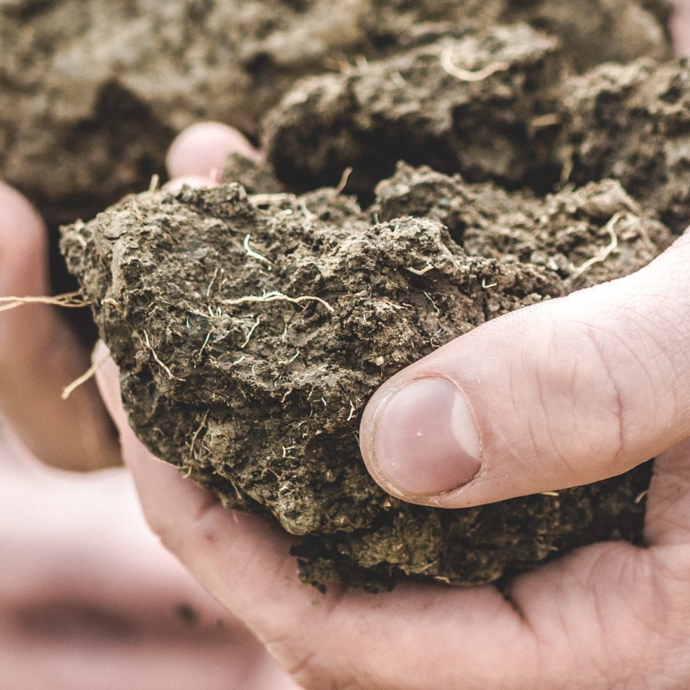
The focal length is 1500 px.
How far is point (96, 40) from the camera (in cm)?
29.3
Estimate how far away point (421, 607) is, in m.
0.220
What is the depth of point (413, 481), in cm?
19.1
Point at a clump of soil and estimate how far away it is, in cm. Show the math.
Location: (329, 337)
Edges: (90, 301), (645, 468)
Size in pixels = √((645 − 90)² + (468 − 301)²) = 580 px
Real size ≈ 8.0 cm
Distance from the camera = focal length × real size ÷ size in pixels = 1500 × 8.0 ÷ 580 = 20.7 cm
